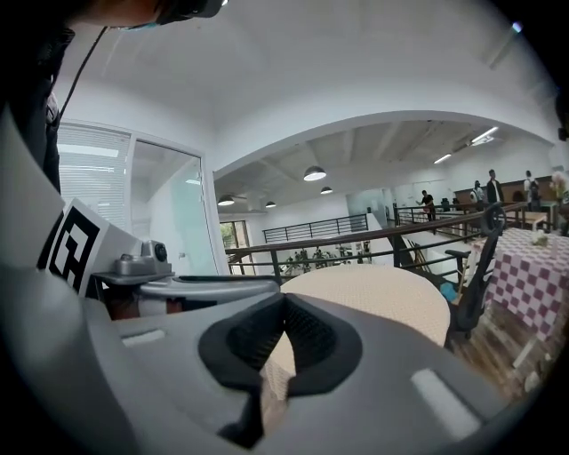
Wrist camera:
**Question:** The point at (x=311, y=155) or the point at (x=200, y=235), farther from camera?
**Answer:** the point at (x=311, y=155)

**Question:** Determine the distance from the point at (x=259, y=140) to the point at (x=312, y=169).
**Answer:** about 1.83 m

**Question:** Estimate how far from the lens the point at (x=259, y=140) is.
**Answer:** about 1.67 m

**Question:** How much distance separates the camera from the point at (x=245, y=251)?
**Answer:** about 1.90 m

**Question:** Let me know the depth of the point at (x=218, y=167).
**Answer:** about 1.97 m

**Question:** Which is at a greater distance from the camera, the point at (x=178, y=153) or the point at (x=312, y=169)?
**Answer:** the point at (x=312, y=169)

